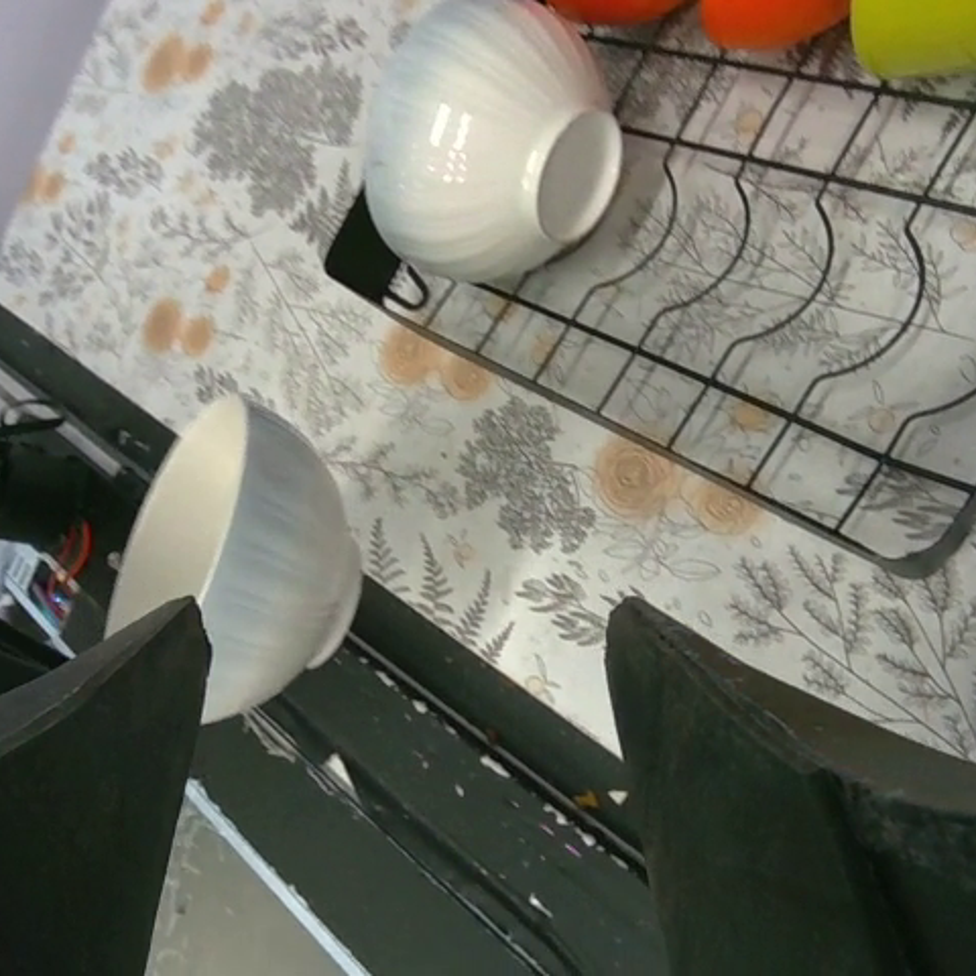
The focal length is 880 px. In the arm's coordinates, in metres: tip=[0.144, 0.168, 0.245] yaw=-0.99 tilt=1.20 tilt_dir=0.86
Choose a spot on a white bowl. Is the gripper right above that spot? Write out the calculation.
White bowl: at (493, 147)
Spot straight below the gripper: (770, 665)
Offset right in the image ≈ -0.056 m
Offset up in the image ≈ 0.188 m
Image right, in the arm's axes = (cos(yaw), sin(yaw)) = (cos(-0.99), sin(-0.99)) = (0.549, -0.836)
Image up, in the arm's axes = (-sin(yaw), cos(yaw)) = (0.836, 0.549)
Move = offset right × image right + offset up × image up = -0.056 × (0.549, -0.836) + 0.188 × (0.836, 0.549) = (0.126, 0.150) m
Goal = tip + move = (0.144, 0.168) + (0.126, 0.150) = (0.270, 0.318) m
Distance to move = √(0.126² + 0.150²) = 0.196 m
Lined up (within 0.02 m)? 0.196 ≥ 0.02, so no
